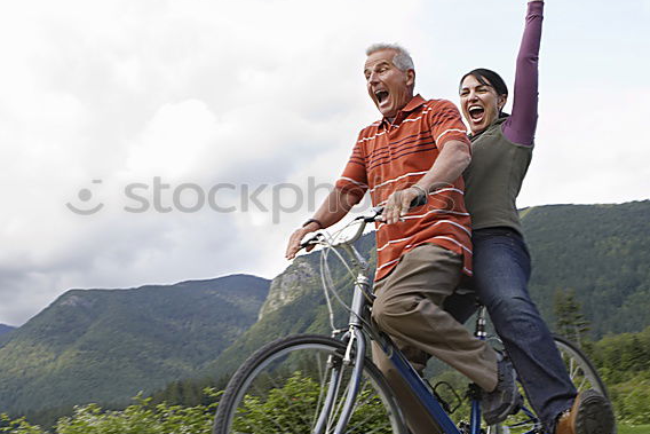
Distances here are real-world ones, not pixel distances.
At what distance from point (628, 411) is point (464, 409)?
1303 centimetres

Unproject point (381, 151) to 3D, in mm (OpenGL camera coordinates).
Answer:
(279, 327, -3812)

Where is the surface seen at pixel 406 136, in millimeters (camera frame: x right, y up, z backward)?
(393, 390, -3714)

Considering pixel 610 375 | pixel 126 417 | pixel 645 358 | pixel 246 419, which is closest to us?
pixel 246 419

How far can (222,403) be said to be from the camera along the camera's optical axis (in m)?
2.87

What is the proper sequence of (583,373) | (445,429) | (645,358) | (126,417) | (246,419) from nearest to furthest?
1. (246,419)
2. (445,429)
3. (583,373)
4. (126,417)
5. (645,358)

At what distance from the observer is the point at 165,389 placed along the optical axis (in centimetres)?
1644

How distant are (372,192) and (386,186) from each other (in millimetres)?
157

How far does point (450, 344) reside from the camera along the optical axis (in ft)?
11.4

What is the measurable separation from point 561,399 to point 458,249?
87 centimetres

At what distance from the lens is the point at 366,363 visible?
3.41 m

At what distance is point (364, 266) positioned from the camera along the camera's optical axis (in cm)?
359

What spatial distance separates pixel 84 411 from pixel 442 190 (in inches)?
309

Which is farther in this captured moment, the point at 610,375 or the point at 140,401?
the point at 610,375

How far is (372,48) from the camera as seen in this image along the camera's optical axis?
12.5 ft

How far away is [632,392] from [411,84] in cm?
1534

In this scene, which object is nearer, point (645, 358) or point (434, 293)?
point (434, 293)

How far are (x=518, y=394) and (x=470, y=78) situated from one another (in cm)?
173

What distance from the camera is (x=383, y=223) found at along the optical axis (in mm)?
3485

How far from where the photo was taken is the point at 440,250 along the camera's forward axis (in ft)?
11.6

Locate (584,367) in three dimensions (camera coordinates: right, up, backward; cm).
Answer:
(149, -87, -456)

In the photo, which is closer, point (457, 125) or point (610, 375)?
point (457, 125)

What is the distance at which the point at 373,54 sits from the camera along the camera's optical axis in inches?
149
